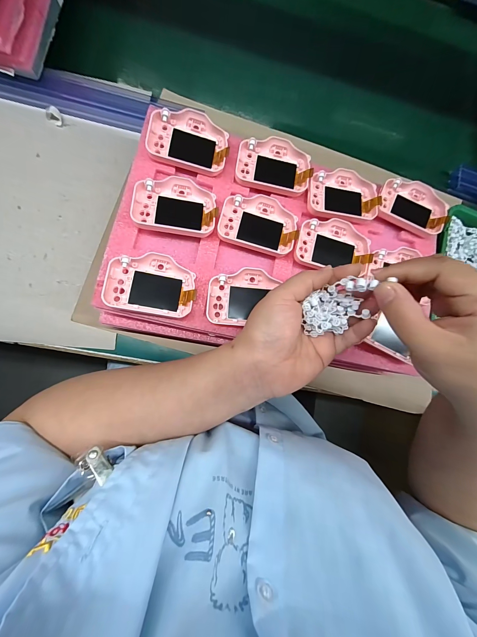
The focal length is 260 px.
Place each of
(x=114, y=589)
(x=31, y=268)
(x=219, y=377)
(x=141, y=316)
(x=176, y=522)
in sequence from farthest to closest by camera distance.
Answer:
(x=31, y=268) → (x=141, y=316) → (x=219, y=377) → (x=176, y=522) → (x=114, y=589)

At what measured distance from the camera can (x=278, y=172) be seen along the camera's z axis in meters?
0.31

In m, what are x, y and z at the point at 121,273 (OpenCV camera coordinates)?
(-0.117, -0.045, 0.265)

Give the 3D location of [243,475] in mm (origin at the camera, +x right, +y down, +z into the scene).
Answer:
(4, 129, 216)

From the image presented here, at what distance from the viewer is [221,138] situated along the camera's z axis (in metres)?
0.30

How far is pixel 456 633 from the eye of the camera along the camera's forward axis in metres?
0.15

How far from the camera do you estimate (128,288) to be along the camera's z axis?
264 millimetres

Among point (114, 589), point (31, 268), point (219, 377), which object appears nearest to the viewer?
point (114, 589)

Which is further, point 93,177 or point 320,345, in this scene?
point 93,177

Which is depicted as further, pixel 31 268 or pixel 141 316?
pixel 31 268

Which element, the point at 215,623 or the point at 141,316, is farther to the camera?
the point at 141,316

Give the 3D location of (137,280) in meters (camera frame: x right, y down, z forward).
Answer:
(-0.102, -0.039, 0.268)

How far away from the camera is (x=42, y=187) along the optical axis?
1.102ft

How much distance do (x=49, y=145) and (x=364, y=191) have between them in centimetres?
40.7

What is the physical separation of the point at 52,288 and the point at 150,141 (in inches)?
8.08

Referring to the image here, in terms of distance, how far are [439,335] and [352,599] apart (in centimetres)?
17.1

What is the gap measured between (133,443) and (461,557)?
28.2 centimetres

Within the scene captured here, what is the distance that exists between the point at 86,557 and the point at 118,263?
217mm

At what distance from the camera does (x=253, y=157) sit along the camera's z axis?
308 millimetres

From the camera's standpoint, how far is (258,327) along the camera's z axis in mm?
207

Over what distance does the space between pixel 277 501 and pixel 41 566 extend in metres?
0.14

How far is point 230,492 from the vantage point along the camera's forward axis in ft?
0.65

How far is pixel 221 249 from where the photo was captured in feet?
0.98
